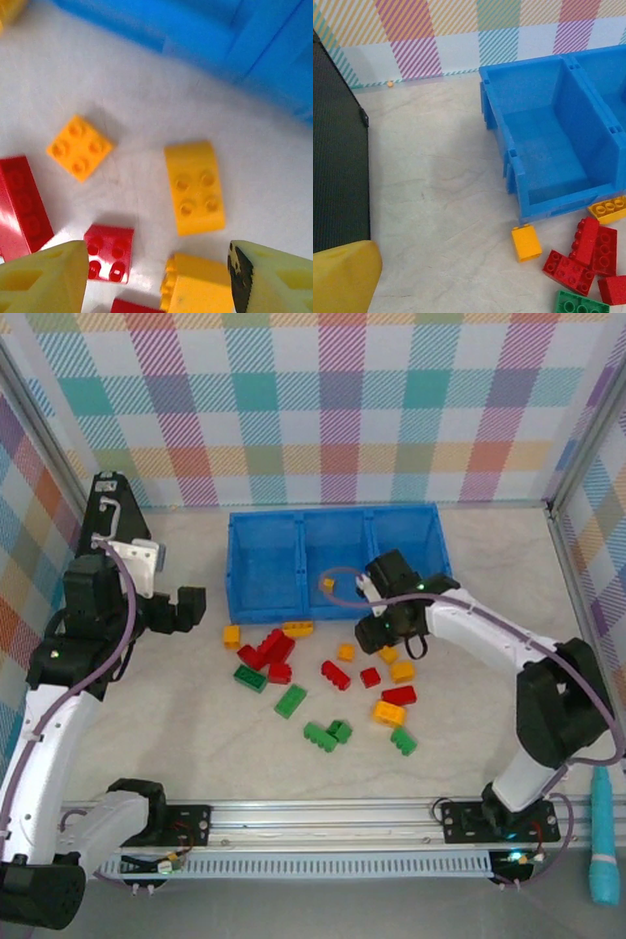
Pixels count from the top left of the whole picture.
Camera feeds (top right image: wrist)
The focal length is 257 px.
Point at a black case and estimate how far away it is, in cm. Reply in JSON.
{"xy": [330, 144], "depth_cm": 29.5}
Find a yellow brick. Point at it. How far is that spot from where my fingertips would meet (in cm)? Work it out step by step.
Where the fingertips would meet: at (508, 254), depth ≈ 9.3 cm
Yellow brick: at (526, 243), depth ≈ 34.2 cm
Ahead = object depth - fingertip depth = 34.2 - 9.3 = 24.9 cm
Right of the fingertips ≈ 2.6 cm
Down from the fingertips ≈ 8.0 cm
Distance = sqrt(ahead^2 + right^2 + down^2) = sqrt(24.9^2 + 2.6^2 + 8.0^2) = 26.3 cm
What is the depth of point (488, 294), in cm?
33.6
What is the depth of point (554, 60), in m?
0.424
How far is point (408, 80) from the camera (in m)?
0.568
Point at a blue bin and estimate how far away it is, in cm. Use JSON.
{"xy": [562, 202], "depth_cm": 34.9}
